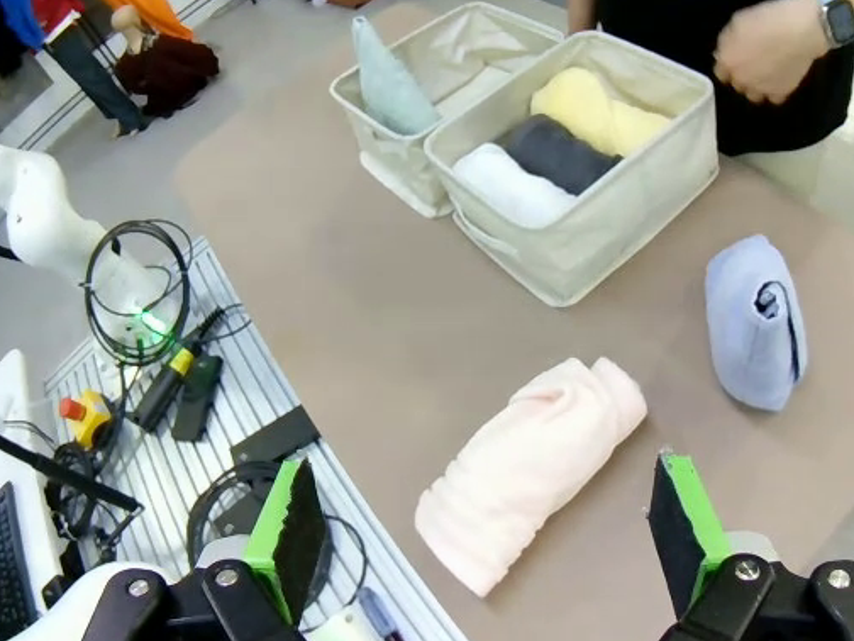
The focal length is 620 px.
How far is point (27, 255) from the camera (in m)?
0.750
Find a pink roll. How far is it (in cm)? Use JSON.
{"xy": [529, 467], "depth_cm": 50.3}
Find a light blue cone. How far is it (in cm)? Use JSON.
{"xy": [754, 321], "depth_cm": 41.1}
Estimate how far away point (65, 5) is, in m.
2.549
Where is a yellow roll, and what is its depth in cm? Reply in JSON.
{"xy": [602, 112], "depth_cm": 70.2}
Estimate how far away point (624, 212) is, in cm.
62.5
